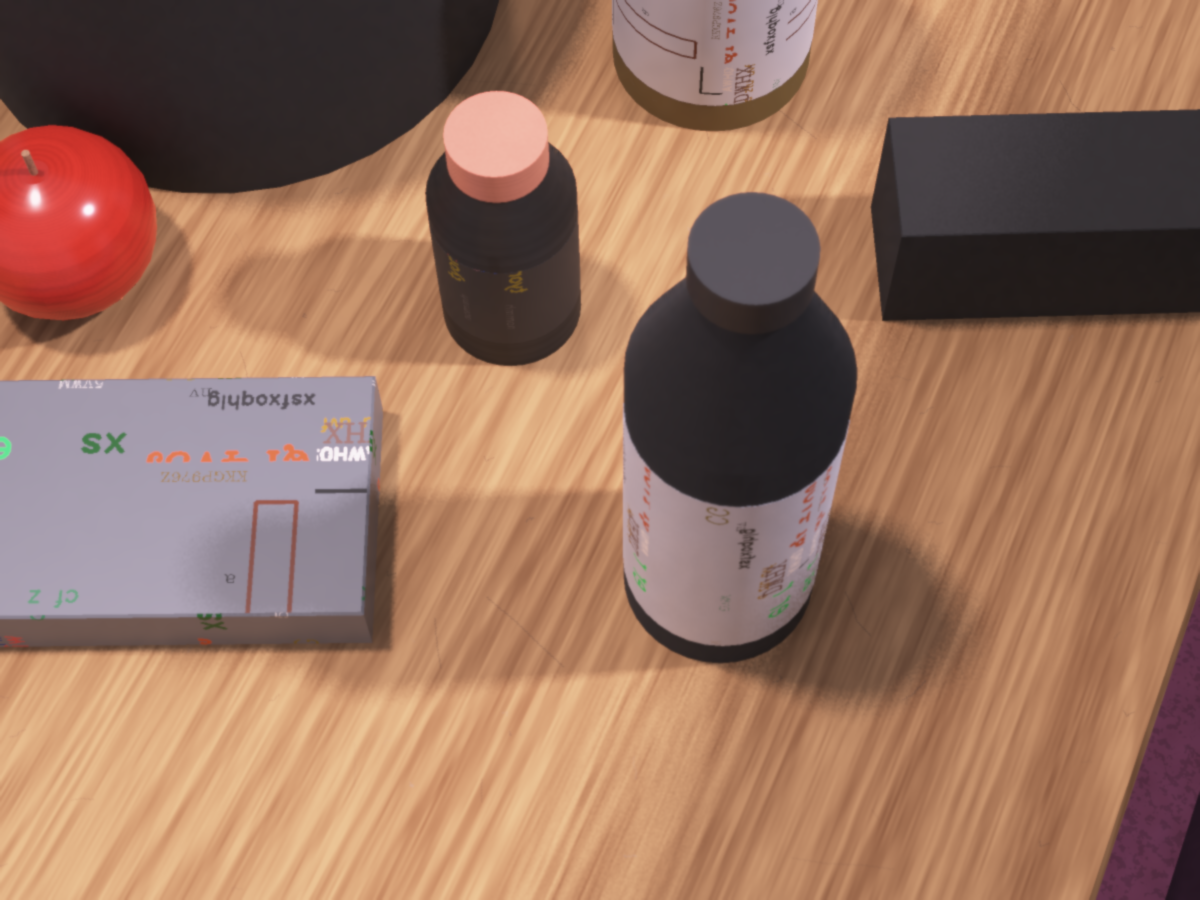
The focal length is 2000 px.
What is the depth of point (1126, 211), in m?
0.615
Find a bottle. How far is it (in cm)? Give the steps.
Pixel: (504, 232)
Endpoints: (430, 233), (578, 223)
Size in pixels = √((578 - 430)² + (233 - 223)²) = 148 px
Physical size ≈ 4.4 cm
Distance from the camera = focal length × physical size / size in pixels = 2000 × 4.4 / 148 = 59.5 cm
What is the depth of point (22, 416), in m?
0.618
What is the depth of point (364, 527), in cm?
60.0
